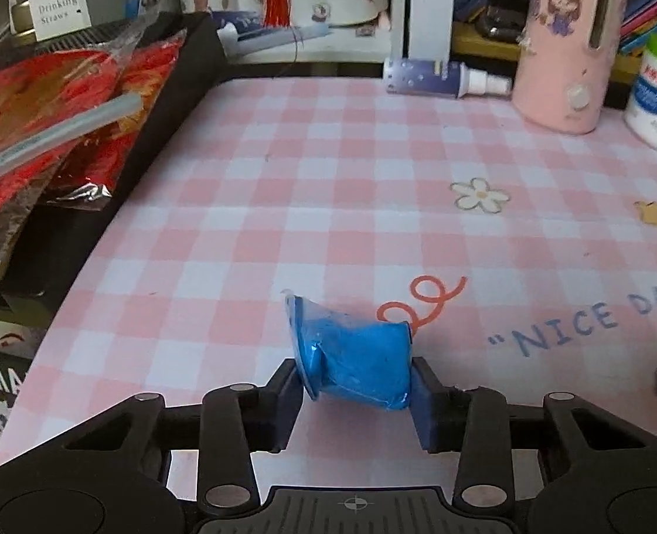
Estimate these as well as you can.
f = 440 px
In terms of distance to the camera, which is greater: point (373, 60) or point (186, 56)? Point (373, 60).
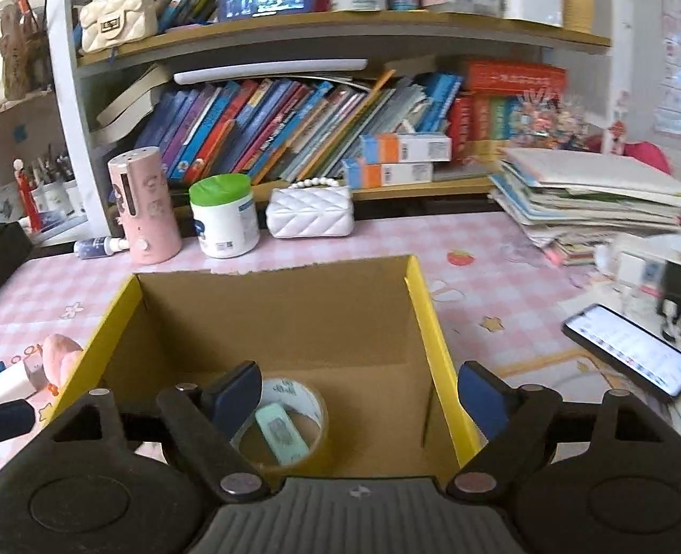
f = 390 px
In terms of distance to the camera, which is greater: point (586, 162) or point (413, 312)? Point (586, 162).
